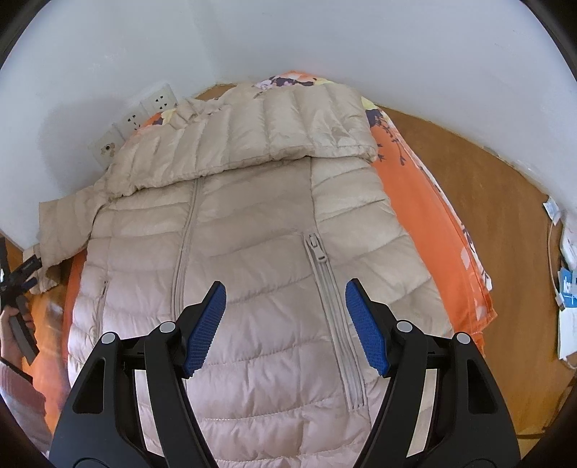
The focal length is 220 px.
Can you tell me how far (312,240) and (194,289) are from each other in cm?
10.2

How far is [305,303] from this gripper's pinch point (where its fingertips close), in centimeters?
2.6

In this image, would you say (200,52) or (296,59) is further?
(200,52)

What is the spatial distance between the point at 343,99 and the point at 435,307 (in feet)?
0.85

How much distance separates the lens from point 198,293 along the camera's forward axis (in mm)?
162

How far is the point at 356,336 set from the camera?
13.1cm

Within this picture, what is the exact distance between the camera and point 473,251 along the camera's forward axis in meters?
0.17

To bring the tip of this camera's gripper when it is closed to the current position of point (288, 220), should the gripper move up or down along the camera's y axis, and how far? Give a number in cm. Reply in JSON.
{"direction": "up", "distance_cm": 4.6}

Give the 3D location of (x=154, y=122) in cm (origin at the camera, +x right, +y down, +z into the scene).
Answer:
(-27.8, -23.7, 37.9)

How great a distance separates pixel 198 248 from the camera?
18.5 cm

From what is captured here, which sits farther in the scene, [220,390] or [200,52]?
[200,52]

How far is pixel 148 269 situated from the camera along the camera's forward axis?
0.606ft

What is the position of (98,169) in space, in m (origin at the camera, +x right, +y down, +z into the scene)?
(-0.457, -0.154, 0.391)

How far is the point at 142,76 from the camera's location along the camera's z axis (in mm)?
369

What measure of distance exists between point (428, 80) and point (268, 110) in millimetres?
264

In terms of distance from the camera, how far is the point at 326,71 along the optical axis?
33.9cm

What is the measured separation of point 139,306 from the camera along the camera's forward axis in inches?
6.54

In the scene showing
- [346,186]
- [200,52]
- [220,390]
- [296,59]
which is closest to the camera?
[220,390]

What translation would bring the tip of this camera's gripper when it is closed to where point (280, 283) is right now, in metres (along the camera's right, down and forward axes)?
(-0.003, 0.001, 0.028)

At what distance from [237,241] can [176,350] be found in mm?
122

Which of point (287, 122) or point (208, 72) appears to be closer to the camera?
point (287, 122)

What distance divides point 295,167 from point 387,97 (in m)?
0.26

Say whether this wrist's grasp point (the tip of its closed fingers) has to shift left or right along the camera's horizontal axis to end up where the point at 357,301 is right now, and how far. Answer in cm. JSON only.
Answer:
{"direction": "right", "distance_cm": 3.3}

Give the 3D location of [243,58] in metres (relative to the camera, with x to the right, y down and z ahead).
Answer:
(-0.095, -0.417, 0.407)

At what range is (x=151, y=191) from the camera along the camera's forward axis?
0.814 feet

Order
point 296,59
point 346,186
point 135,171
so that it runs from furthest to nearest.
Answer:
point 296,59 → point 135,171 → point 346,186

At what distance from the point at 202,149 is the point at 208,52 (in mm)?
435
